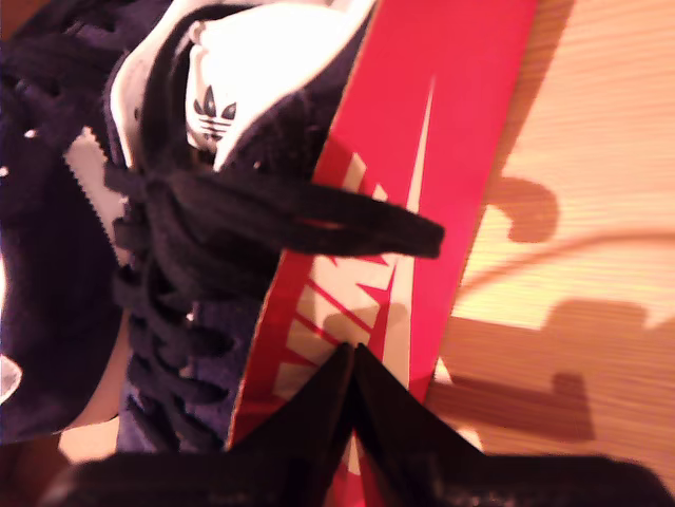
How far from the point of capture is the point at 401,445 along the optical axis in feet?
0.27

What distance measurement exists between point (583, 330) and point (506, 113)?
78 millimetres

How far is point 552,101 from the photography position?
170 mm

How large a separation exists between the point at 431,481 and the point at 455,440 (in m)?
0.03

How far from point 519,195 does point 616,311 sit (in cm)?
4.9

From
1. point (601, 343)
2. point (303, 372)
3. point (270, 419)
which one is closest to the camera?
point (270, 419)

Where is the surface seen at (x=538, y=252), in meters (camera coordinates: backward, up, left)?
(-0.164, 0.000, -0.066)

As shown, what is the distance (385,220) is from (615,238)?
0.09 meters

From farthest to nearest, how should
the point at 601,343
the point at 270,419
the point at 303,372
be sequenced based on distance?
the point at 601,343, the point at 303,372, the point at 270,419

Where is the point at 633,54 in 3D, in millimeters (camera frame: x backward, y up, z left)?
(-159, 66, -96)

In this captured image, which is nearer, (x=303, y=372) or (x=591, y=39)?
(x=303, y=372)

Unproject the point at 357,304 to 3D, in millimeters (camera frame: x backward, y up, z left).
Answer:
(-125, -13, -3)

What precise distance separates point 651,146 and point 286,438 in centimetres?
14.4

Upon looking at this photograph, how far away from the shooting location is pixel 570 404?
15.3 cm

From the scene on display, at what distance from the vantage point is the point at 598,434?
148 millimetres

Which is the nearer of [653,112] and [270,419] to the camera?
[270,419]

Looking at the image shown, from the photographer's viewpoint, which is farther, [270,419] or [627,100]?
[627,100]

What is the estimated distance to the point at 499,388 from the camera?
0.17 m

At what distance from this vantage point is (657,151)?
5.97 inches

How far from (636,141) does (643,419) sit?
0.09 meters

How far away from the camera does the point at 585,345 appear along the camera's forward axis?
15.3 centimetres

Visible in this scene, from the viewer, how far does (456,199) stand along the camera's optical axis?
156mm

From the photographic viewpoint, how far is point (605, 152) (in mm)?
159
